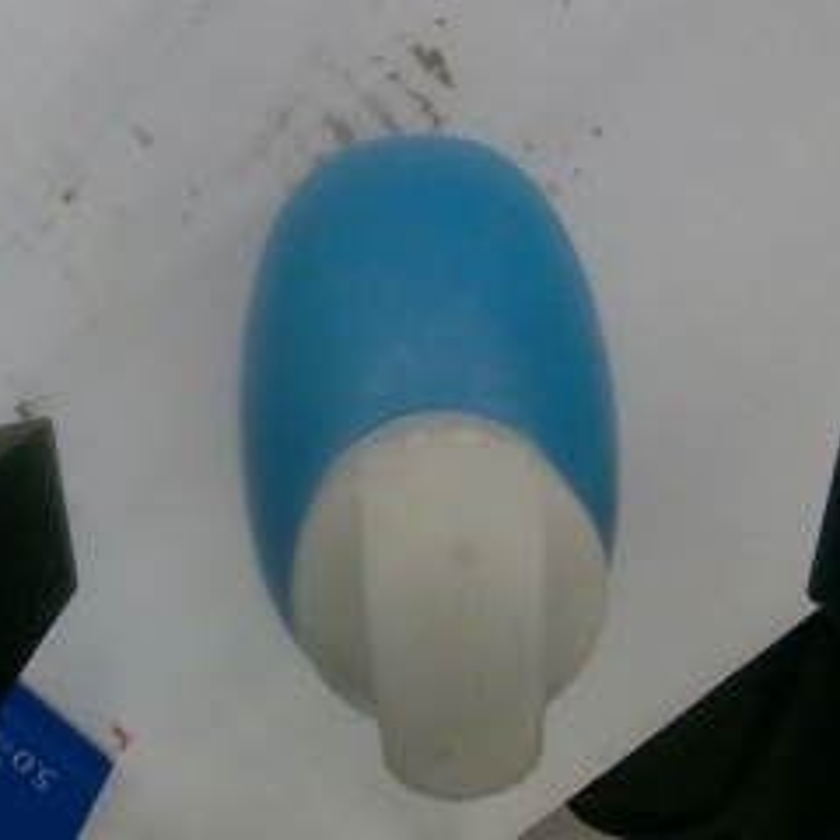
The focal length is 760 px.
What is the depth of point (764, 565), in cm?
28.0
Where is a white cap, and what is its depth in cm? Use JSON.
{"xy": [449, 572], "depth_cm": 7.1}
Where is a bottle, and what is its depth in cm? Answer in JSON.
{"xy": [428, 414], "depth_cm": 8.1}
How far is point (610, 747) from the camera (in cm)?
30.0
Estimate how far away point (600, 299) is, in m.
0.256
